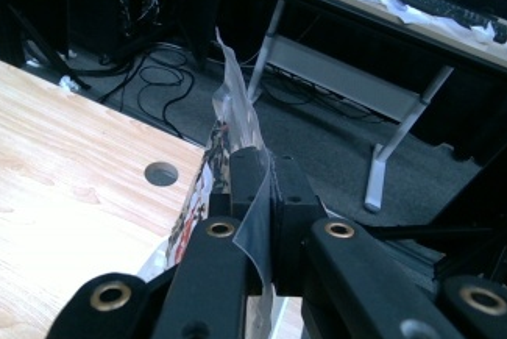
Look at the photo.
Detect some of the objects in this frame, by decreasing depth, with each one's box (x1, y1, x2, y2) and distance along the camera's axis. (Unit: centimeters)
1. black cable: [264, 67, 385, 123], 196.2 cm
2. black cable: [137, 64, 195, 139], 180.1 cm
3. black cable: [23, 41, 131, 78], 172.2 cm
4. white paper: [471, 23, 495, 44], 99.1 cm
5. white paper: [432, 17, 471, 39], 98.3 cm

